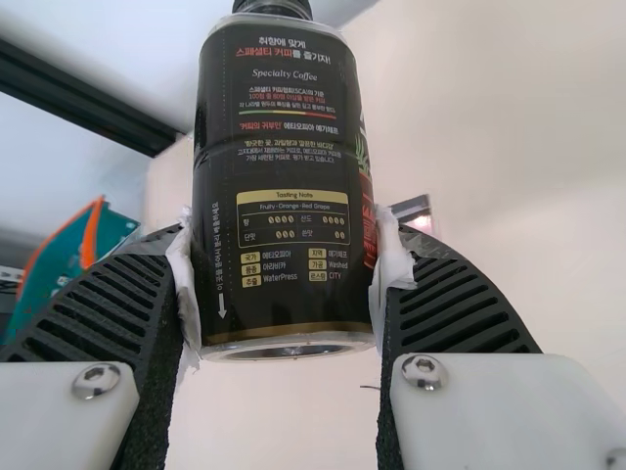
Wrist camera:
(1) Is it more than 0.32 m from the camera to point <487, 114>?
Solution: No
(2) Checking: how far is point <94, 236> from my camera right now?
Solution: I'd estimate 0.489 m.
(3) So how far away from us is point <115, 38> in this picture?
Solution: Depth: 0.421 m.
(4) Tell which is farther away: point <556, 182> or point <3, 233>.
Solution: Farther: point <3, 233>
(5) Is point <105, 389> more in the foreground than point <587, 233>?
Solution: Yes
